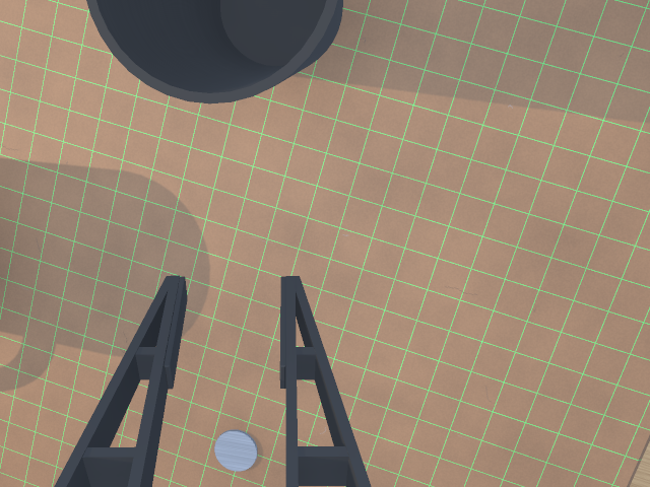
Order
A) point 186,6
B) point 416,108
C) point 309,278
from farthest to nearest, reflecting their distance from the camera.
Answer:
1. point 309,278
2. point 416,108
3. point 186,6

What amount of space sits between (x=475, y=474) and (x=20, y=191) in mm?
244

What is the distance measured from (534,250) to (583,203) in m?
0.027

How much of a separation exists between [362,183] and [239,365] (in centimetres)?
10.2

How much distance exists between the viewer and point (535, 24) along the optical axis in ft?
0.917

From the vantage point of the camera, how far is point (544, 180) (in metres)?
0.291

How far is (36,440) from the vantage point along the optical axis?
1.147 feet

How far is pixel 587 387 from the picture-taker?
305 millimetres

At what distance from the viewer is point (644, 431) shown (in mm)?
306

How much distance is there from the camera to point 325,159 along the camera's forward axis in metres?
0.301

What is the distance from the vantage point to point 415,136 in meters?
0.294

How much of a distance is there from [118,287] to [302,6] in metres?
0.150

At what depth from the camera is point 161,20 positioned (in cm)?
24.1

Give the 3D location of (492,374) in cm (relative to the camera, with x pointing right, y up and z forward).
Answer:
(7.2, -5.7, 31.0)

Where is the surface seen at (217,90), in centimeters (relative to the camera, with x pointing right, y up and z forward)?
(-3.2, 4.5, 21.0)

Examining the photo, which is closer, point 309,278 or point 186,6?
point 186,6
